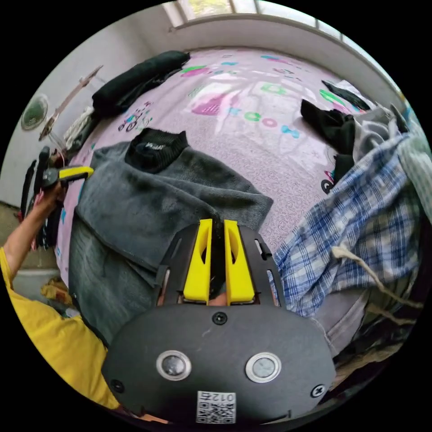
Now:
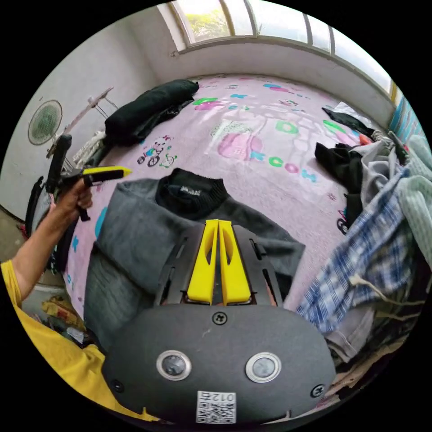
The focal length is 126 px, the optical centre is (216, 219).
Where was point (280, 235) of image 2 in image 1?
[242, 186]
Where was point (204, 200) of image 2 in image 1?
[165, 153]
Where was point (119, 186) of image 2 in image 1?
[96, 153]
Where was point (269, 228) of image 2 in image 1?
[229, 179]
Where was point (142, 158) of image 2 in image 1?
[123, 125]
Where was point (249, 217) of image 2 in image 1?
[207, 166]
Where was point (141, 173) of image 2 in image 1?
[119, 139]
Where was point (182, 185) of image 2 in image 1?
[148, 141]
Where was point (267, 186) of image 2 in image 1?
[236, 139]
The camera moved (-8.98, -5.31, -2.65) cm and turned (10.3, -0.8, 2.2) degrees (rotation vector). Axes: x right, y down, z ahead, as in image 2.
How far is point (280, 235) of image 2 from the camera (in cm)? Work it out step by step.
In image 1: (242, 186)
Lens distortion: too large to triangulate
Estimated depth ≈ 24.9 cm
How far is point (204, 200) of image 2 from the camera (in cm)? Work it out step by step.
In image 1: (165, 153)
Lens distortion: too large to triangulate
Estimated depth ≈ 30.3 cm
